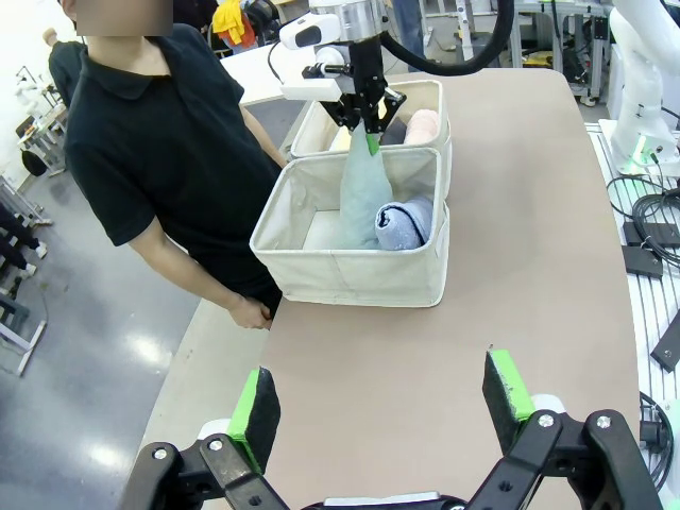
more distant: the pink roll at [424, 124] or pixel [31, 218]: pixel [31, 218]
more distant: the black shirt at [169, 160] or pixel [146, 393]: pixel [146, 393]
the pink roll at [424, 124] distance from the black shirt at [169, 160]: 50.2 centimetres
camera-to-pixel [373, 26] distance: 39.7 centimetres
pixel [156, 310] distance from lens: 204.0 centimetres
